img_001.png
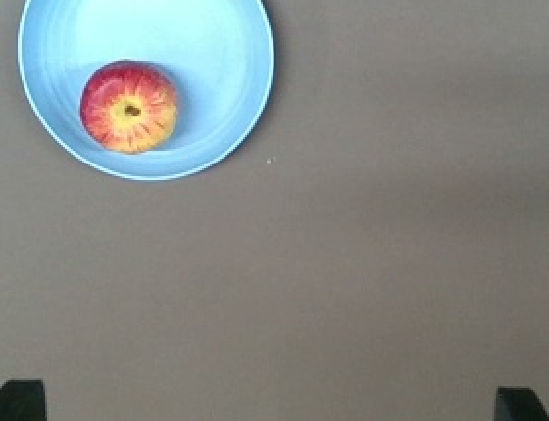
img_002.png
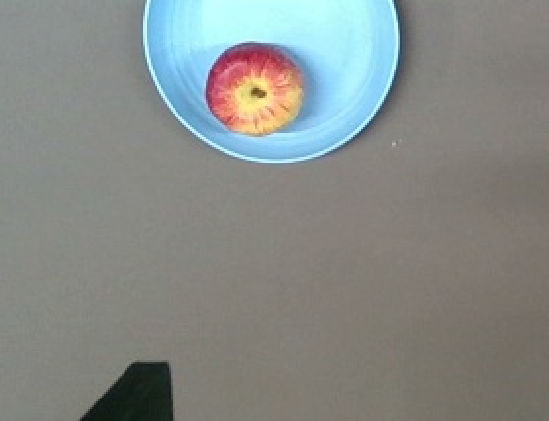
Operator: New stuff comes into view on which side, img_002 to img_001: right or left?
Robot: Right.
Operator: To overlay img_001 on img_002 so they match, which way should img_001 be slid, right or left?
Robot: Right.
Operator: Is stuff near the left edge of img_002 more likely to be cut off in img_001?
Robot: Yes.
